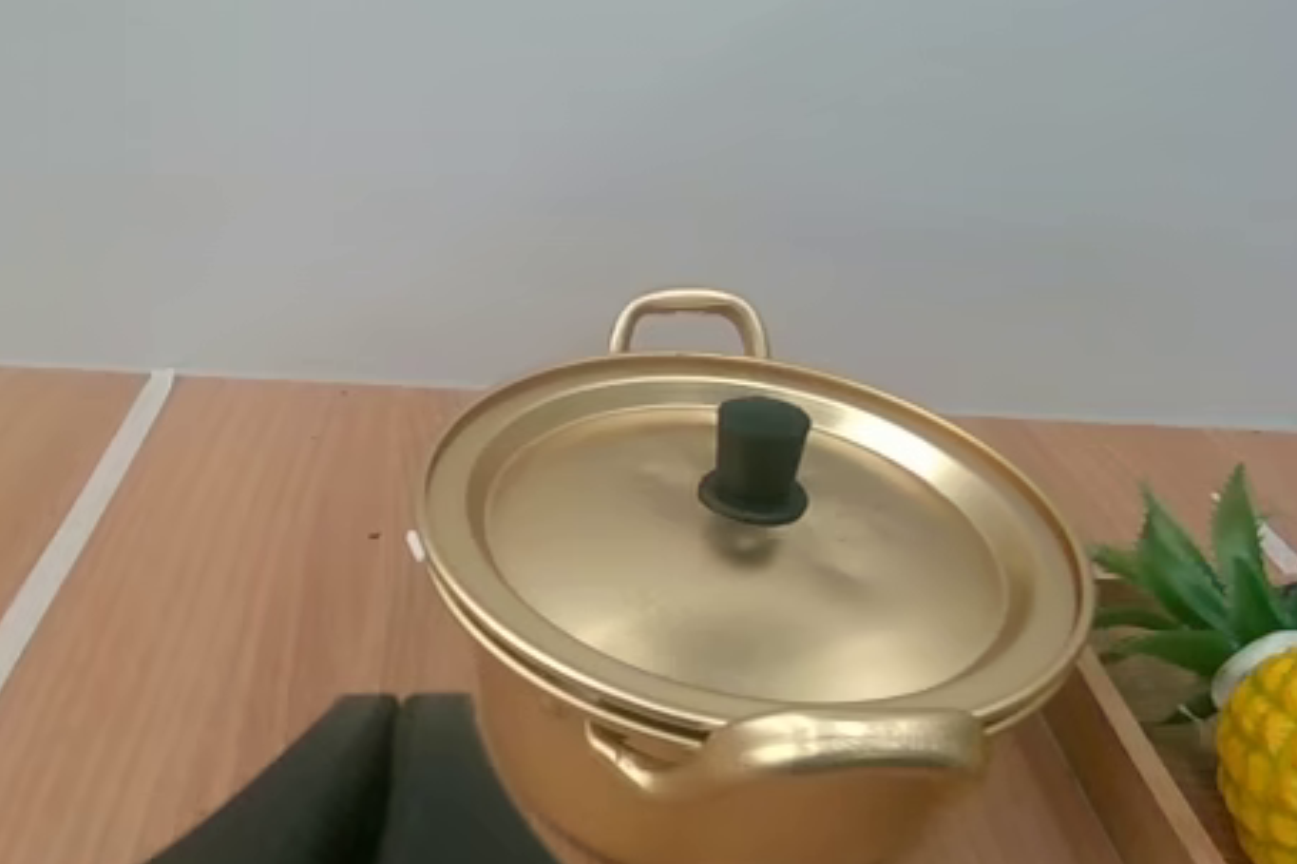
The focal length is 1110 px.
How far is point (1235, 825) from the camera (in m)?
0.268
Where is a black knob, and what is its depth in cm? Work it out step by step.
Pixel: (759, 460)
Opposite edges: (752, 526), (757, 394)
Size in pixels = √((757 - 752)² + (526 - 394)²) = 132 px
True size ≈ 3.4 cm
Depth = focal length · true size / size in pixels = 1110 · 3.4 / 132 = 28.6 cm
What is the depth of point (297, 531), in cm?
39.6
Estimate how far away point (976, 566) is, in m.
0.284
